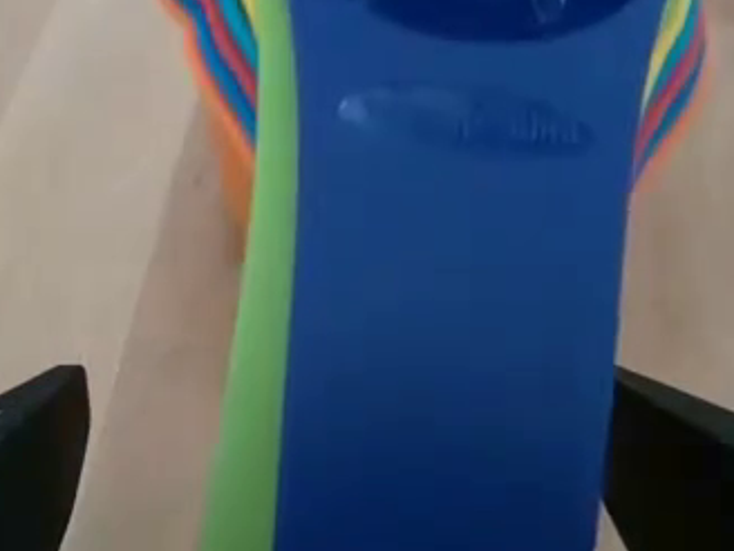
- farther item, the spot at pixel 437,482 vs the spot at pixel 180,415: the spot at pixel 180,415
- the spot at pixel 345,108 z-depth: 88 millimetres
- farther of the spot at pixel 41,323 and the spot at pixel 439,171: the spot at pixel 41,323
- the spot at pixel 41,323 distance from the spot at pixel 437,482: 102 millimetres
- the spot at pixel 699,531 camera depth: 85 millimetres
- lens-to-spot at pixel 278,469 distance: 79 millimetres
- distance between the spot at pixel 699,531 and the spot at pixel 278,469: 47 millimetres
